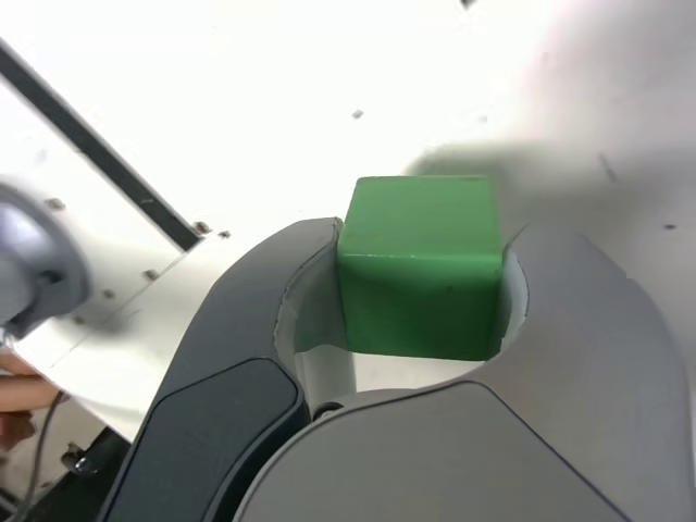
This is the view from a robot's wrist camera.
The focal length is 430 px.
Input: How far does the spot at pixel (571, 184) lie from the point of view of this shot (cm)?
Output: Looks like 16.0 cm.
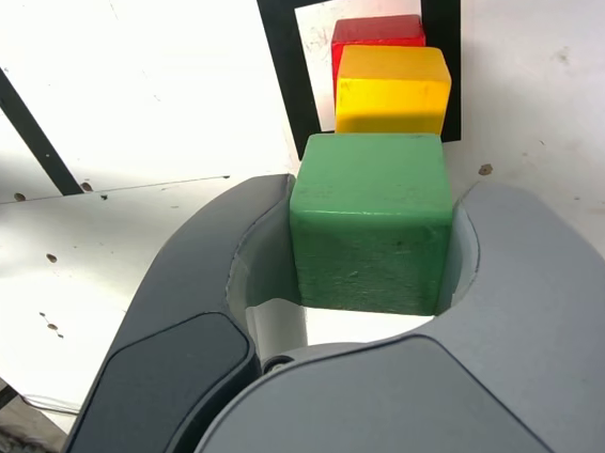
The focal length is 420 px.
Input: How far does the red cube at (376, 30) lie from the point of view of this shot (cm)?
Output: Looks like 18.7 cm.
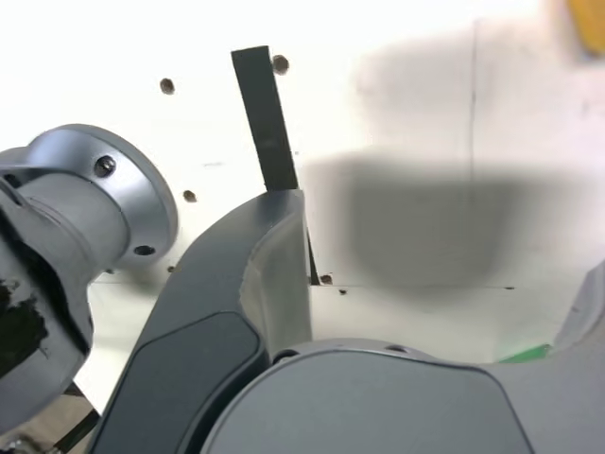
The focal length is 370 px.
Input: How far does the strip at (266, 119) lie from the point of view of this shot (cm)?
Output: Looks like 19.5 cm.
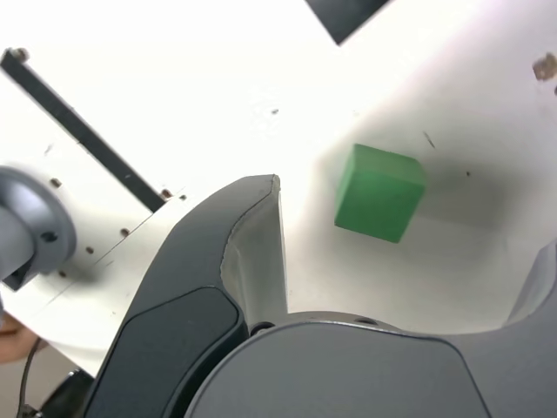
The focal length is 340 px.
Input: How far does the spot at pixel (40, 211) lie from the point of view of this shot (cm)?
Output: Looks like 28.7 cm.
